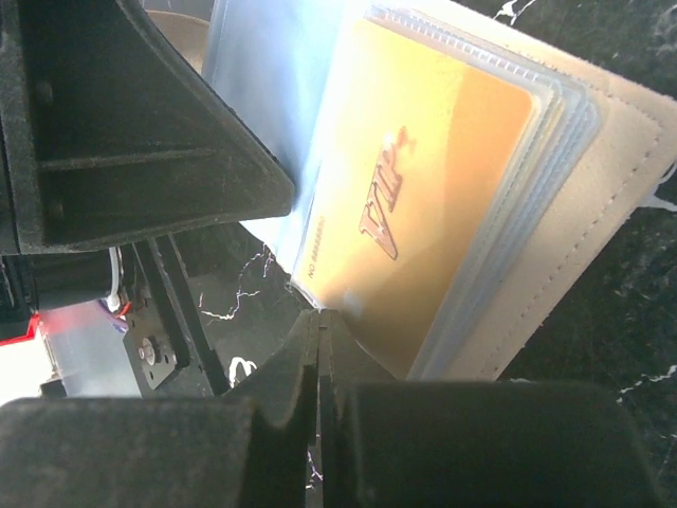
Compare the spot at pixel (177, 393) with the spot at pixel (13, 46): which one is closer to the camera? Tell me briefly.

The closer one is the spot at pixel (13, 46).

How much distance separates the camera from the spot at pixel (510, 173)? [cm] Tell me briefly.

Around 10.0 cm.

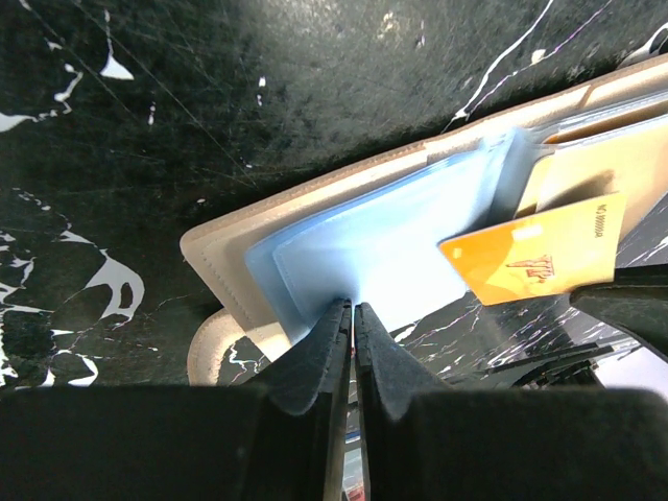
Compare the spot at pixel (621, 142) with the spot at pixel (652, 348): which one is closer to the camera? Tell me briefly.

The closer one is the spot at pixel (621, 142).

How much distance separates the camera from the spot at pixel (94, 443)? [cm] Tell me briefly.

Around 3.2 cm.

